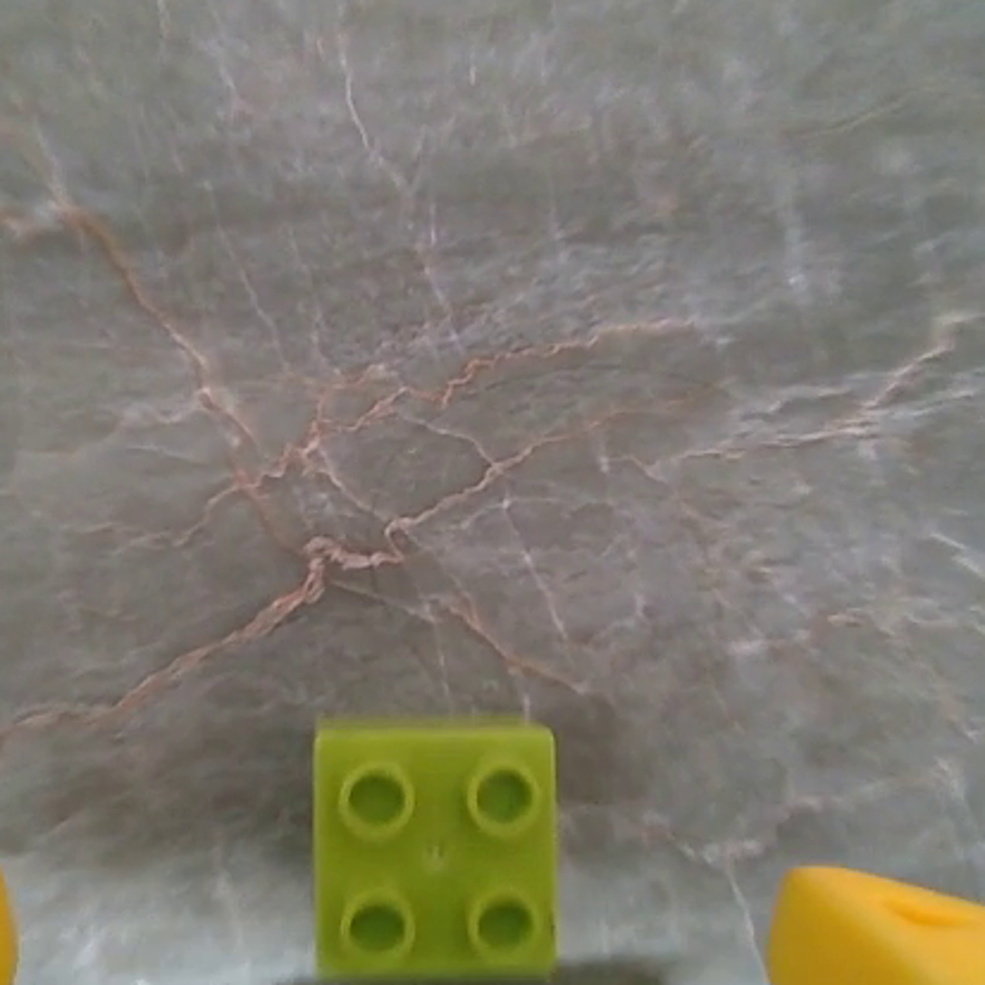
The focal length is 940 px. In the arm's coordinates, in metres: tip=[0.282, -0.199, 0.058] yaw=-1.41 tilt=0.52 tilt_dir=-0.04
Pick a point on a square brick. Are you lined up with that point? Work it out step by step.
Square brick: pixel (435, 843)
Spot straight below the gripper: (368, 849)
Offset right in the picture ≈ 0.009 m
Offset up in the picture ≈ 0.001 m
Picture right, in the arm's axes = (cos(yaw), sin(yaw)) = (cos(-1.41), sin(-1.41)) = (0.160, -0.987)
Picture up, in the arm's axes = (-sin(yaw), cos(yaw)) = (0.987, 0.160)
Move = offset right × picture right + offset up × picture up = 0.009 × (0.160, -0.987) + 0.001 × (0.987, 0.160) = (0.002, -0.009) m
New position = tip + move = (0.282, -0.199) + (0.002, -0.009) = (0.284, -0.208) m
Length of the move = √(0.002² + (-0.009)²) = 0.009 m
Lined up (within 0.02 m)? 0.009 < 0.02, so yes
